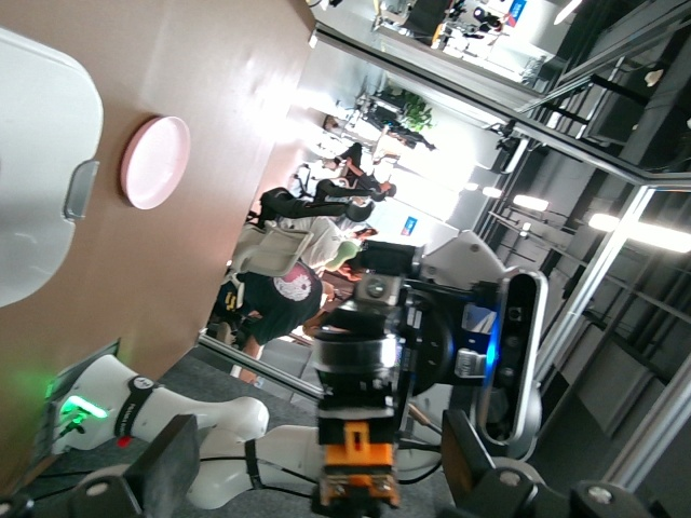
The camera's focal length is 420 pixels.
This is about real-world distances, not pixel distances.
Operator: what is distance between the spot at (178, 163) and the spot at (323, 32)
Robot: 0.764 meters
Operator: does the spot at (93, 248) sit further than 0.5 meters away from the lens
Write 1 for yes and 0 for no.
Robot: 1
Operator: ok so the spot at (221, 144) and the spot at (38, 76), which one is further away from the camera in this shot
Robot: The spot at (221, 144)
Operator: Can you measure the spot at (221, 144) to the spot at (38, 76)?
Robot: 0.763 meters
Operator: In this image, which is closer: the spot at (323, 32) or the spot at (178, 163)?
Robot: The spot at (178, 163)
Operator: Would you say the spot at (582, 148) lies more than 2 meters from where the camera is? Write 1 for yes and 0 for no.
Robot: 0
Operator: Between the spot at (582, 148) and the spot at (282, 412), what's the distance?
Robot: 1.384 meters
